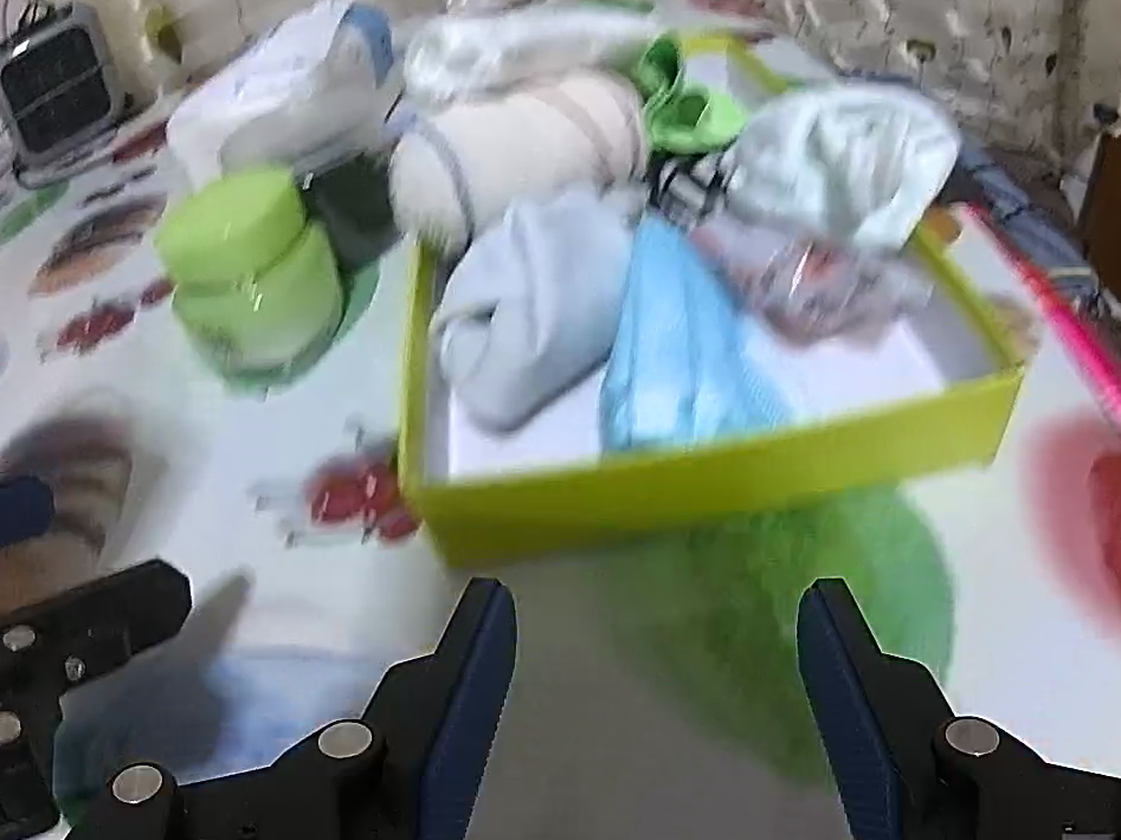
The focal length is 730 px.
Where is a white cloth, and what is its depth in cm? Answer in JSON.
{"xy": [526, 318], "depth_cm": 18.0}
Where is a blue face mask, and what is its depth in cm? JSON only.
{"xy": [684, 382], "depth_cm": 16.3}
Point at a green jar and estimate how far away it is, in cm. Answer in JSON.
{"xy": [243, 253], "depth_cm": 19.3}
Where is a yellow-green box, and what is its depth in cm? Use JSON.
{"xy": [480, 521], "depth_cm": 15.9}
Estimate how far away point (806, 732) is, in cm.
14.1
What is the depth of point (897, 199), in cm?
18.0
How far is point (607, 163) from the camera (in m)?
0.216
